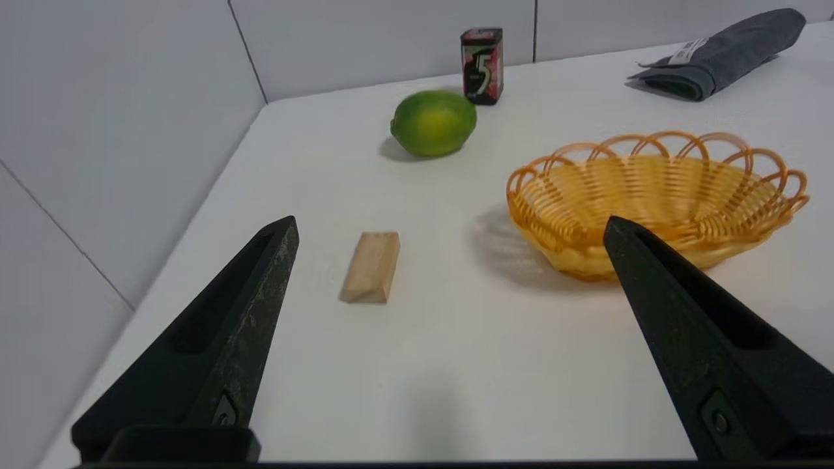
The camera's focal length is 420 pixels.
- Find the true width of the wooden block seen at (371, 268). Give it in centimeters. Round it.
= 3
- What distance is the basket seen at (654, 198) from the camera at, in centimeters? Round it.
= 32
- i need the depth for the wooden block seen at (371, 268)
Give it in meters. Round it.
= 0.31
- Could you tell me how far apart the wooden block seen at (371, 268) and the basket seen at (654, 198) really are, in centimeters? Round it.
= 22
